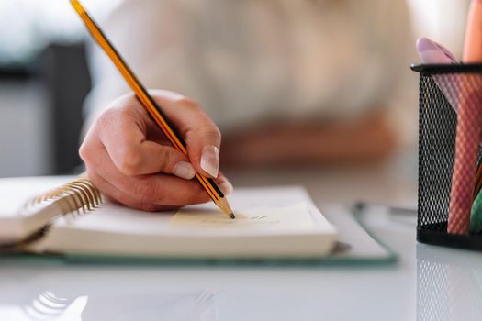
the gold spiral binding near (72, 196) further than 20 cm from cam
yes
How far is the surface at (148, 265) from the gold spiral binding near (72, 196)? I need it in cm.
8.3 cm
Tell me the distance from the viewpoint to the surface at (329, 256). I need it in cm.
Somewhere near 44.5 cm.
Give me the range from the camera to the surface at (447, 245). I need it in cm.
Estimated at 47.8 cm.
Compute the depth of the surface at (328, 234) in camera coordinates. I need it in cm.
I'd estimate 43.3 cm.
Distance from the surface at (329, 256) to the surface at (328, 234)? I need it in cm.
Around 1.7 cm, point to point.
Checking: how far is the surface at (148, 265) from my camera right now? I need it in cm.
Depth: 45.3 cm.
